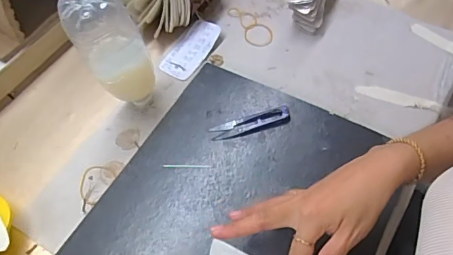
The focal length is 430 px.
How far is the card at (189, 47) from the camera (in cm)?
64.6
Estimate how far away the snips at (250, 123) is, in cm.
54.7
